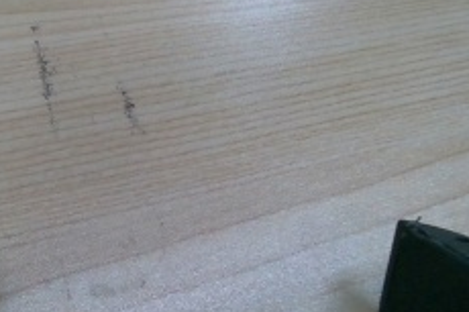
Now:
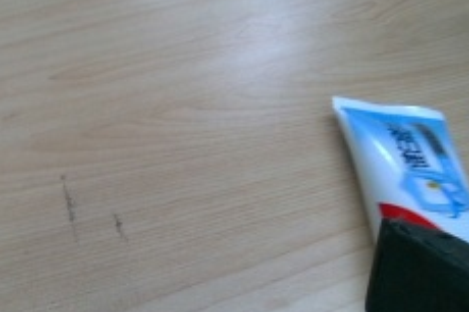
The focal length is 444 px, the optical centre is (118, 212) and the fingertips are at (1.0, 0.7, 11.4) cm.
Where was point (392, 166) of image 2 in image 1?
out of view
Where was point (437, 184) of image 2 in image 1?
out of view
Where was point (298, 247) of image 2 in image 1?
[445, 158]
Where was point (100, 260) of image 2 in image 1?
[96, 164]
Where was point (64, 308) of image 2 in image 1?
[28, 249]
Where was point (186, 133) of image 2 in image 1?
out of view
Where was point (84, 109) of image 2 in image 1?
out of view
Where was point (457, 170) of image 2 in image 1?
out of view
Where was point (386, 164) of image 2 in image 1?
out of view
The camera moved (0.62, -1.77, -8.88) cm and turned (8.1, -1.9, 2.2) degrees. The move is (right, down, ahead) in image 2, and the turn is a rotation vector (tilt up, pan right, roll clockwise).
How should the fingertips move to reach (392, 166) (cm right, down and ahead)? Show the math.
Match in image 1: out of view, so can't triangulate
Estimated depth ≈ 19.5 cm
Right of the camera = (x − centre x) × depth / focal length = (392 − 118) × 19.5 / 444 = 12.0 cm
Down from the camera = (y − centre y) × depth / focal length = (166 − 212) × 19.5 / 444 = -2.0 cm
Offset = (right, down, depth) − fingertips = (12.0, -2.0, 19.5) − (1.0, 0.7, 11.4) = (11.0, -2.7, 8.1) cm
Would closing now pinch that exact spot? no
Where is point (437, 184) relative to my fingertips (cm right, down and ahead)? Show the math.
Match in image 1: out of view, so can't triangulate
Estimated depth ≈ 18.7 cm
Right of the camera ≈ 13.6 cm
Down from the camera ≈ -1.2 cm
Offset = (right, down, depth) − fingertips = (13.6, -1.2, 18.7) − (1.0, 0.7, 11.4) = (12.6, -1.9, 7.3) cm
Would closing now pinch that exact spot? no
